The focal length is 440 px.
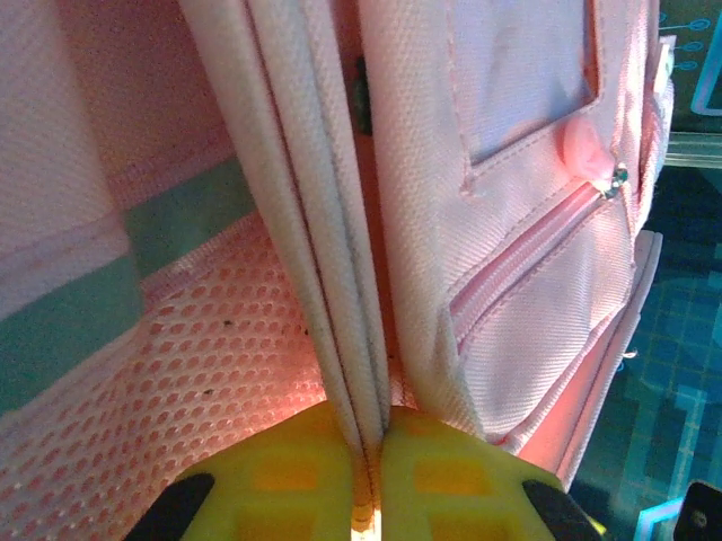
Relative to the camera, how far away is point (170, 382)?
7.8 cm

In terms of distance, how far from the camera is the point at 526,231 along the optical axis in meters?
0.123

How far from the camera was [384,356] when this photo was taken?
7.7 cm

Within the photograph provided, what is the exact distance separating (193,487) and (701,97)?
0.735 metres

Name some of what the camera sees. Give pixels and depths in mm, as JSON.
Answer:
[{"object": "zipped pocket", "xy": [530, 271], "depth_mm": 125}]

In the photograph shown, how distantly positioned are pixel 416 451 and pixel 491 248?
5.7cm

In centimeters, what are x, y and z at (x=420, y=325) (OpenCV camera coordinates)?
(1.1, 1.0, 8.1)

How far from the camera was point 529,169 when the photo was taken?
12.2cm

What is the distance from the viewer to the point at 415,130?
0.071 meters

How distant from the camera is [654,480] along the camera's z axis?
0.633 meters

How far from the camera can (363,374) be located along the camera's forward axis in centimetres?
7.4

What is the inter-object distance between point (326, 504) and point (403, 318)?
0.035m

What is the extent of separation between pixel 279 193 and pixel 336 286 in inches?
0.66

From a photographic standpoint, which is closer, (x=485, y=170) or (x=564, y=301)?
(x=485, y=170)

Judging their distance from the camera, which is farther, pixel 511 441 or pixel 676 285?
pixel 676 285

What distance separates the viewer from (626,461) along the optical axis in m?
0.653

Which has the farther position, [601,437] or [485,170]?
[601,437]

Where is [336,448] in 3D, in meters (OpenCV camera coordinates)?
(-0.004, 0.029, 0.071)
